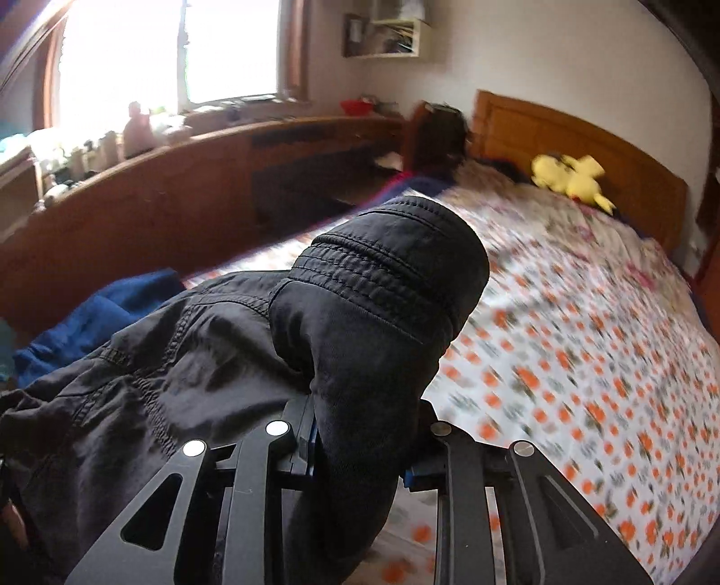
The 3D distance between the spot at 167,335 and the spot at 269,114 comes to 60in.
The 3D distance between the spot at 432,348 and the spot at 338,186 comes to 49in.
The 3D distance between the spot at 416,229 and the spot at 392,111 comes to 81in.
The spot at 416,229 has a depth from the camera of 3in.
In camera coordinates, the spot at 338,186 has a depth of 47in.
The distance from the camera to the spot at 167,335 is 6in.
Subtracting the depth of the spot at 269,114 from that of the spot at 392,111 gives 17in.
